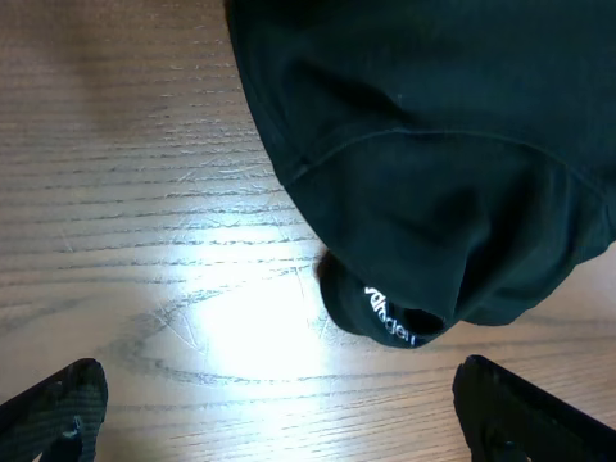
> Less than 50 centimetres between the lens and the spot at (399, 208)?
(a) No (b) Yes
(b)
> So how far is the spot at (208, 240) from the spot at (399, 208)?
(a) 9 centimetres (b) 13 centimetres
(a)
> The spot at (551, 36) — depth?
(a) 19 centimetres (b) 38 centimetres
(a)
